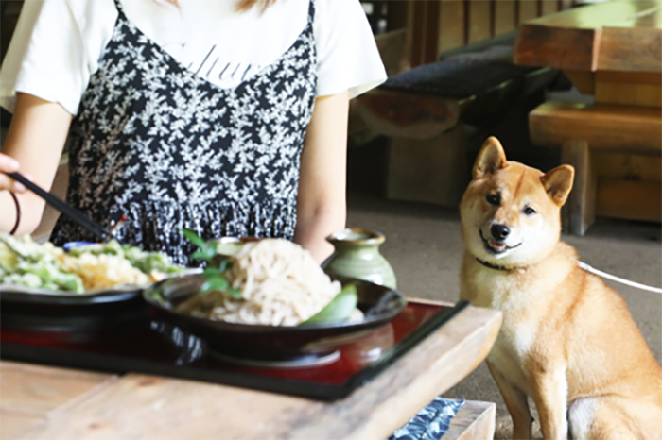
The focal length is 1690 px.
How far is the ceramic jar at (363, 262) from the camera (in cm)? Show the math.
Edge pixels: (321, 264), (397, 283)
Real size: about 7.3 cm
Size in pixels = sqrt((397 - 321)^2 + (283 - 264)^2) = 78 px
Depth = focal length * real size / size in pixels = 1690 * 7.3 / 78 = 158.2 cm
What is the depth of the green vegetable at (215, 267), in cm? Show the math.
Edge pixels: (182, 229), (240, 298)
Real size: about 7.9 cm
Size in pixels = sqrt((240 - 182)^2 + (298 - 229)^2) = 90 px
Depth = focal length * real size / size in pixels = 1690 * 7.9 / 90 = 148.3 cm
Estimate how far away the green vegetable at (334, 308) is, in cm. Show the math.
Edge pixels: (302, 325), (350, 284)
Real size: about 5.5 cm
Size in pixels = sqrt((350 - 302)^2 + (325 - 284)^2) = 63 px
Depth = focal length * real size / size in pixels = 1690 * 5.5 / 63 = 147.5 cm
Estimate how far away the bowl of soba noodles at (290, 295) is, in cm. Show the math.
Edge pixels: (191, 235), (386, 323)
Real size: about 18.5 cm
Size in pixels = sqrt((386 - 191)^2 + (323 - 235)^2) = 214 px
Depth = focal length * real size / size in pixels = 1690 * 18.5 / 214 = 146.1 cm
